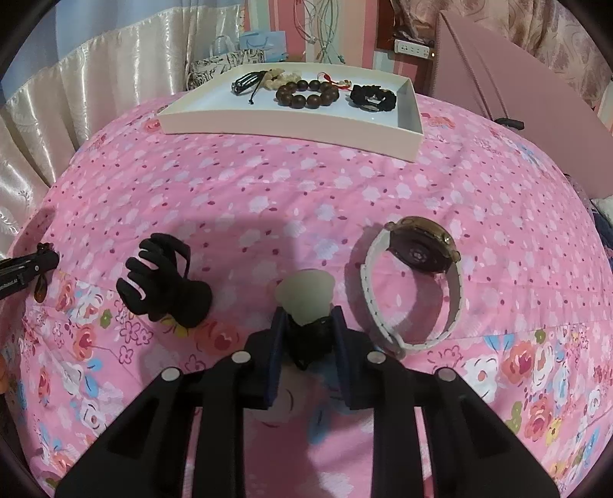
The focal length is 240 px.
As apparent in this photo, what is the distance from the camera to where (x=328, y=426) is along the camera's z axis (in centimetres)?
9.2

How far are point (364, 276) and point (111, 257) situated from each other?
198mm

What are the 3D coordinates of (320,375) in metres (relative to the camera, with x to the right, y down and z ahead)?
(0.007, 0.063, 0.108)

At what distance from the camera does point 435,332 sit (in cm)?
11.7

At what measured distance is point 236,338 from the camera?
0.390 ft

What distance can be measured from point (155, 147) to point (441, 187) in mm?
334

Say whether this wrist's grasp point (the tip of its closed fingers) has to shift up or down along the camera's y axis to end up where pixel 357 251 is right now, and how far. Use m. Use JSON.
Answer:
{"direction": "up", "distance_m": 0.037}

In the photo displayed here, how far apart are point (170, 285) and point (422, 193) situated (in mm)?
194

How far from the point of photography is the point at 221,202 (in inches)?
6.99

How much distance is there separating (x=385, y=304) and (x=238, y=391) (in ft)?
0.316

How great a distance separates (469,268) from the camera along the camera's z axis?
0.456 ft

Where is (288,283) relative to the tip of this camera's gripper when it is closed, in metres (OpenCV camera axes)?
(-0.011, -0.018, 0.002)

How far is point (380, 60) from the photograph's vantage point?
0.712m

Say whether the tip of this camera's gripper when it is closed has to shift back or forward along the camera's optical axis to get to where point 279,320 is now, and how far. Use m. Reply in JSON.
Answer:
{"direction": "back", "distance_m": 0.027}

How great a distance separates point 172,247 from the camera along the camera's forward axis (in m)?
0.109

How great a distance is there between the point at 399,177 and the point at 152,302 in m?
0.203

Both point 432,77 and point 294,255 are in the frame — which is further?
point 432,77

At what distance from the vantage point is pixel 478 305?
12.4 centimetres

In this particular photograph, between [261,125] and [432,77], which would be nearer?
[261,125]

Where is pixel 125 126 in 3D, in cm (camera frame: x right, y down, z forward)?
(-32.4, -22.3, 28.2)

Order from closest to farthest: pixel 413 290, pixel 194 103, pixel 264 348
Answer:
pixel 264 348, pixel 413 290, pixel 194 103

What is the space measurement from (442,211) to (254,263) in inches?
5.90

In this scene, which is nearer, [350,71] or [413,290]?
[413,290]

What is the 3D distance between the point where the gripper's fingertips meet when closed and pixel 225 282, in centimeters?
5.5

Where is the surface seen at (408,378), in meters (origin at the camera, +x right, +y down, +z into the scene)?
(0.032, 0.040, 0.062)

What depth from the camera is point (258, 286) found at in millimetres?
137

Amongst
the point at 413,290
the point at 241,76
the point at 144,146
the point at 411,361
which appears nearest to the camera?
the point at 411,361
